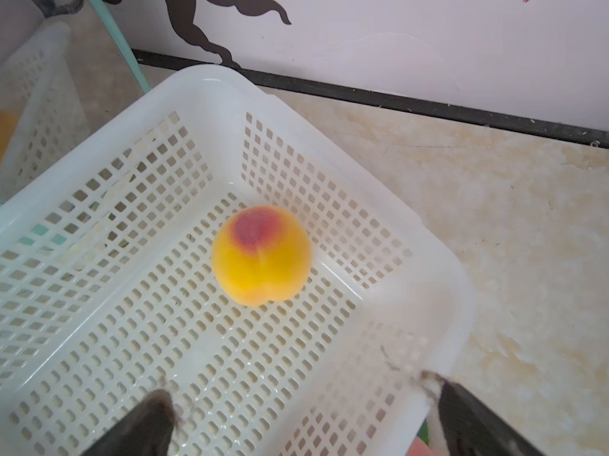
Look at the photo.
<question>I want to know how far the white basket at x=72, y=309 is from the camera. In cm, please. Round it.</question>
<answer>24cm</answer>
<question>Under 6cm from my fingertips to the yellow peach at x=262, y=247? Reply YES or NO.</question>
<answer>NO</answer>
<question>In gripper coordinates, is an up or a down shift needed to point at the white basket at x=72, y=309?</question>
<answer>down</answer>
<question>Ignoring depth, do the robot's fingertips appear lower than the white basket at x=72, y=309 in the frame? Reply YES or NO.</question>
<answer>YES</answer>
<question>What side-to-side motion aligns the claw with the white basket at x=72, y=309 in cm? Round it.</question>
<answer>left 20cm</answer>
